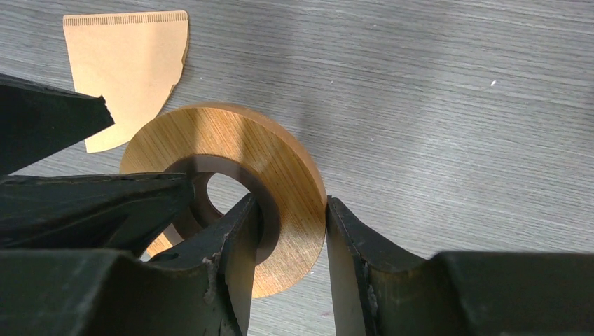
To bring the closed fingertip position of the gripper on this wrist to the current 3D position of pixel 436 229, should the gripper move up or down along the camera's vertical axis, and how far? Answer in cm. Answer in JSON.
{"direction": "down", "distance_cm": 3.2}

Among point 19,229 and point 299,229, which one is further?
point 299,229

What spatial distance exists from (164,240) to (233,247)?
0.082m

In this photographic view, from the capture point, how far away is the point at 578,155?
0.213 metres

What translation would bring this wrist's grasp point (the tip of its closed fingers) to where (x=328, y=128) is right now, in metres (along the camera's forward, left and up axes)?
(0.089, -0.027, 0.049)

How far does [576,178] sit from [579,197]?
14 millimetres

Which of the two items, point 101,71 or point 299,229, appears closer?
point 299,229

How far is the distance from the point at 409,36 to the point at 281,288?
0.619 ft

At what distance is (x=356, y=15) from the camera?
0.714ft

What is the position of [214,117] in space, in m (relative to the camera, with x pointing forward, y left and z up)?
(0.120, 0.033, 0.020)

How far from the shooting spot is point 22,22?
0.264 metres

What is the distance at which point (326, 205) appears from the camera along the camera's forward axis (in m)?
0.134

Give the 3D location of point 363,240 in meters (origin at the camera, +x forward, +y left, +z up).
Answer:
(0.090, -0.019, -0.021)

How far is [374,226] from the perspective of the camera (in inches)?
9.83

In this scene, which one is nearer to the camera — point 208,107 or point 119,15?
point 208,107

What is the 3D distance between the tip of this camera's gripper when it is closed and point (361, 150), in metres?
0.108

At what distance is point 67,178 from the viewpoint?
0.272ft

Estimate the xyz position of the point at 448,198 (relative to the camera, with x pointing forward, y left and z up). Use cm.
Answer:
(23.5, -11.7, -2.3)

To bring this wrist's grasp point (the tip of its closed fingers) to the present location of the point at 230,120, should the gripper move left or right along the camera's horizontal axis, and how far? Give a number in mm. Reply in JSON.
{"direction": "left", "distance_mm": 24}

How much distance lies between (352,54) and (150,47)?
0.165m

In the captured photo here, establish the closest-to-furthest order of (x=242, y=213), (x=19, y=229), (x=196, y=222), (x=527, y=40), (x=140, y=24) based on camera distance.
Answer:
(x=19, y=229), (x=242, y=213), (x=196, y=222), (x=527, y=40), (x=140, y=24)

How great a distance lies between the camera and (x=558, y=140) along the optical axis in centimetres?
21.3

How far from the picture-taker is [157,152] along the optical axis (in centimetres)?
13.0

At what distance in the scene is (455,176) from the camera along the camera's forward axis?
230 mm

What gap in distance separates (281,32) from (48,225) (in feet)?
0.663

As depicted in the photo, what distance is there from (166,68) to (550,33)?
0.281 m

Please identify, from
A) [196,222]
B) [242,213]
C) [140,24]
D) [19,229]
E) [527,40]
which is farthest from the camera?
[140,24]
